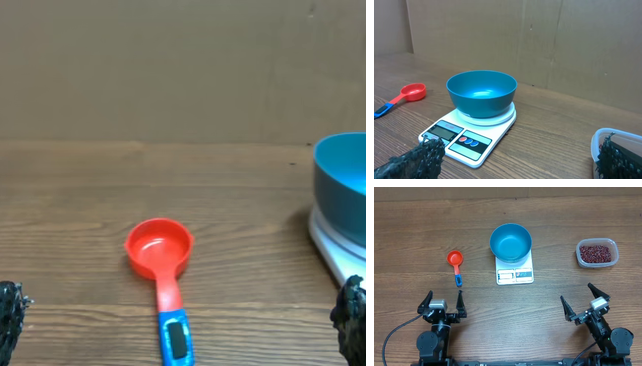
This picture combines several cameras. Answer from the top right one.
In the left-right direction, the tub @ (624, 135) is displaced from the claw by 194 mm to the right.
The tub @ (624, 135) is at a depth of 310 mm.
